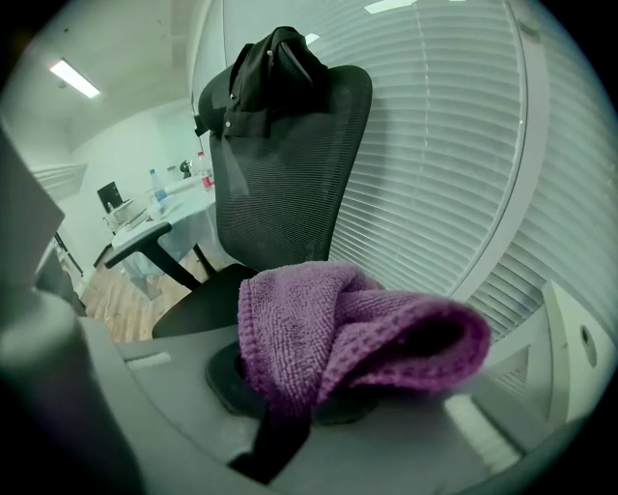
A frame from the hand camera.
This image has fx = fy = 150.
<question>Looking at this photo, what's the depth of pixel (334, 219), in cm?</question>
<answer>Approximately 27.8cm.</answer>
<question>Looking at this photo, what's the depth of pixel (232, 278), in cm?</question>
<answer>Approximately 54.2cm.</answer>
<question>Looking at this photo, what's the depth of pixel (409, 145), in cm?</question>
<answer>Approximately 20.7cm.</answer>
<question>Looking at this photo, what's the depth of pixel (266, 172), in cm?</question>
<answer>Approximately 32.8cm.</answer>
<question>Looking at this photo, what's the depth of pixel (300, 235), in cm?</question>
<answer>Approximately 33.3cm.</answer>
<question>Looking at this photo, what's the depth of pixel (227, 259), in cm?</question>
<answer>Approximately 64.1cm.</answer>
